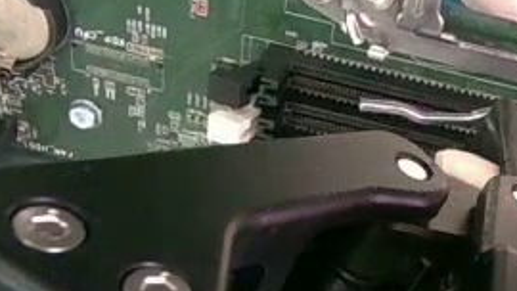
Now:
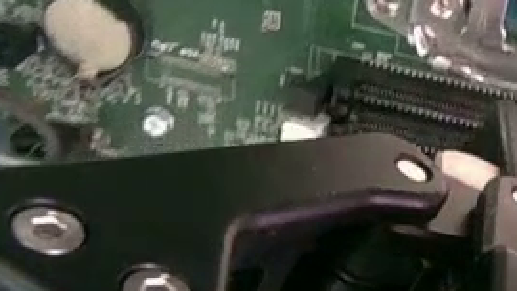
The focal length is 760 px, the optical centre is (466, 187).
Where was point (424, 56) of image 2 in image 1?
[359, 45]
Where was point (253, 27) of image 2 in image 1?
[180, 14]
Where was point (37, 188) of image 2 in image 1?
on the gripper
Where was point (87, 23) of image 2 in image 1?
[3, 9]
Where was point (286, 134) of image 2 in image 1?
[212, 127]
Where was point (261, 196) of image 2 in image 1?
on the gripper
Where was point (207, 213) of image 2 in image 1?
on the gripper
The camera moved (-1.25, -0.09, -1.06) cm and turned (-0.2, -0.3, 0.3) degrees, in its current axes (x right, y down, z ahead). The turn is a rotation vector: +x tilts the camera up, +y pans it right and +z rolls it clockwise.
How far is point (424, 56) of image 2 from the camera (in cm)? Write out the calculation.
In image 1: (359, 45)
Lens distortion: small
Corrected for the turn = (359, 45) rotated by (0.2, 0.3, -0.3) degrees = (362, 43)
Disparity in x = 362 - 424 = -62 px
Pixels from centre = 362 - 466 = -104 px
Depth = (focal length * move right - pixels from centre * move ahead) / disparity = (760 * (-1.25) - (-104) * (-1.06)) / (-62) = (-950 - 110.24) / (-62) = -1060.24 / (-62) = 17.1 cm
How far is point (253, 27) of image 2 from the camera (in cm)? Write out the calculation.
In image 1: (180, 14)
Lens distortion: small
Corrected for the turn = (180, 14) rotated by (0.2, 0.3, -0.3) degrees = (183, 13)
Disparity in x = 183 - 253 = -70 px
Pixels from centre = 183 - 466 = -283 px
Depth = (focal length * move right - pixels from centre * move ahead) / disparity = (760 * (-1.25) - (-283) * (-1.06)) / (-70) = (-950 - 299.98) / (-70) = -1249.98 / (-70) = 17.9 cm
